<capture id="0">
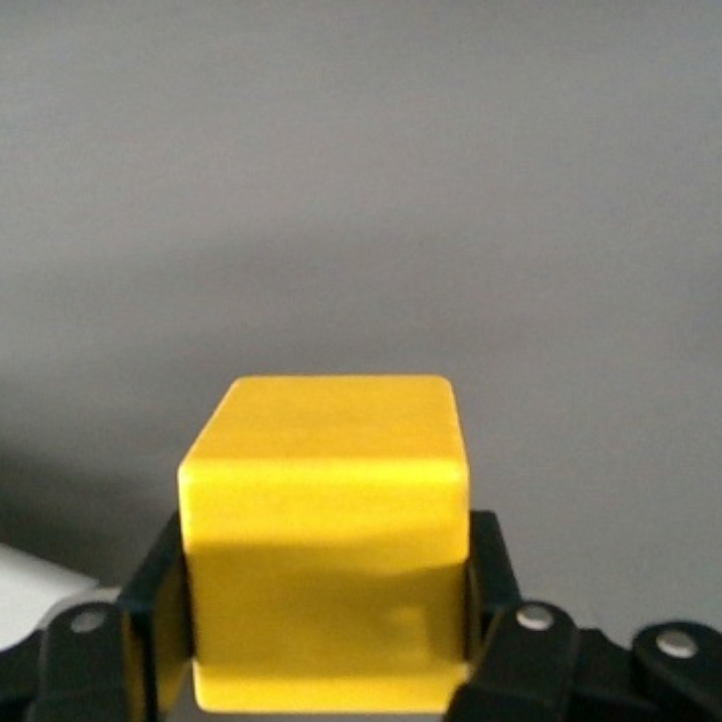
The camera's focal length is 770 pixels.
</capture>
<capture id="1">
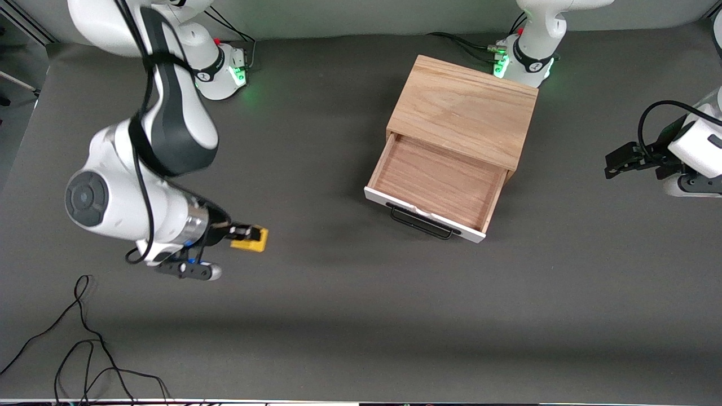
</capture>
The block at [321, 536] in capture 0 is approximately 2 inches in width.
